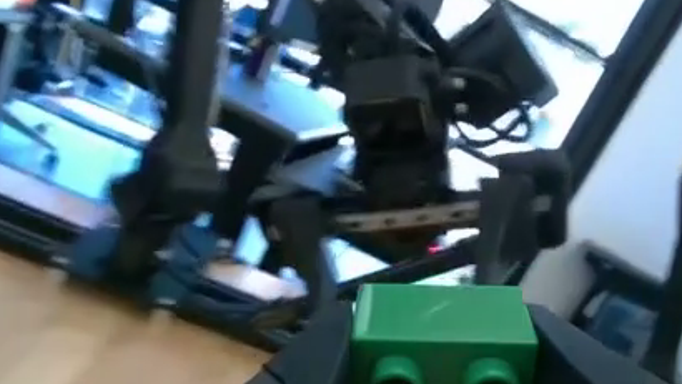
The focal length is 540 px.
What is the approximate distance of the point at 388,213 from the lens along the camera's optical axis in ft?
1.109

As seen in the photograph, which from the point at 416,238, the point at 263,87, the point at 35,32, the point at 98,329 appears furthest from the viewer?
the point at 35,32

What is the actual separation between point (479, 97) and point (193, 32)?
298 mm

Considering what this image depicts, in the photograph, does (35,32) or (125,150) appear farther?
(125,150)

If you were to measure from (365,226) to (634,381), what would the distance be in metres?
0.275

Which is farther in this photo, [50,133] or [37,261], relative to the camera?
[50,133]

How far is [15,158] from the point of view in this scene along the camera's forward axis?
2.772 metres

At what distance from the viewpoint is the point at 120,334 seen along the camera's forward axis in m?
0.542

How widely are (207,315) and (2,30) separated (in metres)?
1.903

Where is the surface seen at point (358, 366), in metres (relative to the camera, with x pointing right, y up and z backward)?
(0.003, -0.029, -0.087)

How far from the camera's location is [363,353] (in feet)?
0.283

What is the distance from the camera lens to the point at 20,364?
0.458 metres

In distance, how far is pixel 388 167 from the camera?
1.105ft

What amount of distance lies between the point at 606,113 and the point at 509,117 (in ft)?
0.637

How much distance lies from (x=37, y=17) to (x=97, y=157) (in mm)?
1139

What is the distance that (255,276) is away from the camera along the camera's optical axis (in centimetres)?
71.5

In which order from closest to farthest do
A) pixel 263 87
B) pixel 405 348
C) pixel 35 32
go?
pixel 405 348
pixel 263 87
pixel 35 32

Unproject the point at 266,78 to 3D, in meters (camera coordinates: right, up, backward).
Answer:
(-0.167, 0.259, -1.293)

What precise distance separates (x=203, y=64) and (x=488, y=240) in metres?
0.355

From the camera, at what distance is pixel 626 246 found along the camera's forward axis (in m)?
2.996

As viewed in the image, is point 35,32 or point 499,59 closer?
point 499,59

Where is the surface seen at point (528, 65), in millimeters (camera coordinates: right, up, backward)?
(132, 89, -375)

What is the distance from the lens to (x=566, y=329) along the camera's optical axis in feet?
0.284
